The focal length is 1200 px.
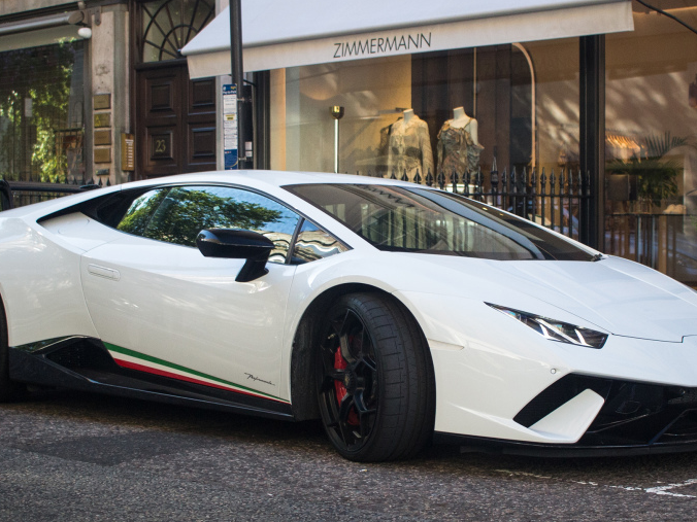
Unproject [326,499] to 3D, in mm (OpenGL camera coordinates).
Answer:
(-82, -880, -4399)

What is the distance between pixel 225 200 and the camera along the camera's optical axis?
589 centimetres

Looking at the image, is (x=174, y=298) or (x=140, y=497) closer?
(x=140, y=497)

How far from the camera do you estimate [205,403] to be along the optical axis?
5547mm

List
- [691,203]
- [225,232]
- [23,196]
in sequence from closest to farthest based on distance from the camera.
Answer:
1. [225,232]
2. [691,203]
3. [23,196]

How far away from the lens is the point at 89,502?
171 inches

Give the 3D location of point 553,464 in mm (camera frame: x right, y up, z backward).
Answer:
(869, -867, -5079)

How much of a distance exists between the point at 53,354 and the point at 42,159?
39.0ft

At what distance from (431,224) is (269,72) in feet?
32.5

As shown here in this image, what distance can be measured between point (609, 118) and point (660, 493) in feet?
27.2

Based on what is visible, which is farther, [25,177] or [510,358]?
[25,177]

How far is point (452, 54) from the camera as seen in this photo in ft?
43.7

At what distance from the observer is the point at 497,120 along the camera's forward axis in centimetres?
1311

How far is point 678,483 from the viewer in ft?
15.4

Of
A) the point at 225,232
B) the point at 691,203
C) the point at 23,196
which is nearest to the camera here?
the point at 225,232

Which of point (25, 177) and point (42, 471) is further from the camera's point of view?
point (25, 177)

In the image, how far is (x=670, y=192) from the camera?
11.9 metres

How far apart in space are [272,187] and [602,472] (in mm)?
2036

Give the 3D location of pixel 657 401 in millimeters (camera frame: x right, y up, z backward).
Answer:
(1181, -536, -4576)

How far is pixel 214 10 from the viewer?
15.4 metres

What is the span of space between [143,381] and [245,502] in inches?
63.0

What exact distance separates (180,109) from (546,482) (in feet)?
39.4

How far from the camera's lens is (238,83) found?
9.76 m
